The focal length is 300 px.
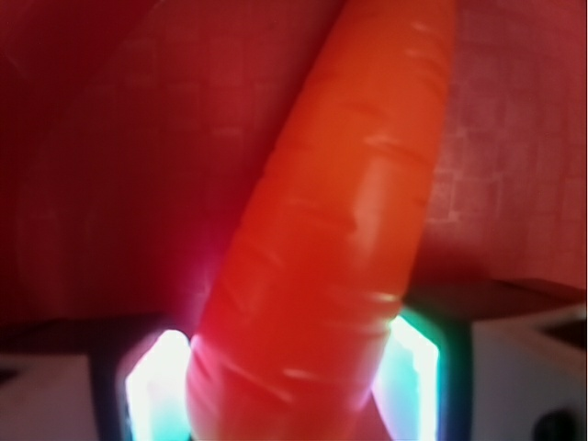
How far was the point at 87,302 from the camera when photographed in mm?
60

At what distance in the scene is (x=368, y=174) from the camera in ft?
0.14

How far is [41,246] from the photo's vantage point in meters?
0.06

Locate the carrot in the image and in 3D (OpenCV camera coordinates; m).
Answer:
(341,231), at (0.009, 0.001, 0.044)

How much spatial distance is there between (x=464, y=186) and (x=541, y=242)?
0.02m

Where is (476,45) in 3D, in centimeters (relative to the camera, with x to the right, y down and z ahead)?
(3.7, -3.4, 5.3)

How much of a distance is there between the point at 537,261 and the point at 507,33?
4.7 cm

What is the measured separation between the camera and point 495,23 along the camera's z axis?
0.170 ft

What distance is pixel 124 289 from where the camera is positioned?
6.0 cm

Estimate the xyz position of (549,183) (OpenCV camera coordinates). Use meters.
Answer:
(0.056, -0.009, 0.057)

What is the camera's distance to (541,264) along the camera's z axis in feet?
0.20

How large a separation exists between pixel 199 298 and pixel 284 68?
4.6cm

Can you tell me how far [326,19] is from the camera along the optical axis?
52mm

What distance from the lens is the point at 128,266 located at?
59mm

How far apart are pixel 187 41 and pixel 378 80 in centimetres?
3.4
